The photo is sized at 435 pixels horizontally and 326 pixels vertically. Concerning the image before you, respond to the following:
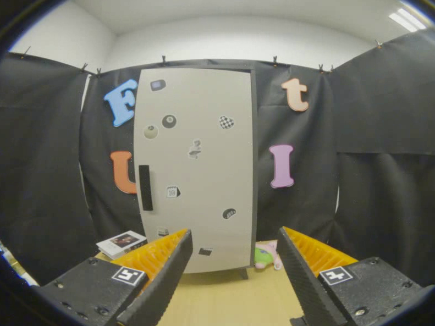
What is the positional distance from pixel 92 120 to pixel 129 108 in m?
0.313

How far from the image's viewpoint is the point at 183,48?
1.095 metres

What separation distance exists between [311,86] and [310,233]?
1232 millimetres

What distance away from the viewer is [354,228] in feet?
2.783

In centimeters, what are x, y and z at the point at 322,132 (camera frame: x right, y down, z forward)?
(71.5, -24.5, 107.3)

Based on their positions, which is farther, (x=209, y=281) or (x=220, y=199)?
(x=209, y=281)

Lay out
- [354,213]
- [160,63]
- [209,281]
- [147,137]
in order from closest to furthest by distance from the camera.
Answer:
1. [147,137]
2. [209,281]
3. [354,213]
4. [160,63]

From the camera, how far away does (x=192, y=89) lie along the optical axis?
476 mm

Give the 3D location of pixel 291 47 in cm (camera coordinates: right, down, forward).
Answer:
(56.6, -107.2, 106.5)

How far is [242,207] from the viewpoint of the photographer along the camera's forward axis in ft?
1.672

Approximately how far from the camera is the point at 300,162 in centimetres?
109.8

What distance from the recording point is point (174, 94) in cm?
47.4

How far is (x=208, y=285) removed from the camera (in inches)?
23.27

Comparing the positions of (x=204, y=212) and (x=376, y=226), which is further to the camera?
(x=376, y=226)

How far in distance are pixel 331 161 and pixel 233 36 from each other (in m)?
1.335

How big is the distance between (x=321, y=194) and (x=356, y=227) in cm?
37.7

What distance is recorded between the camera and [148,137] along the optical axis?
0.480 meters
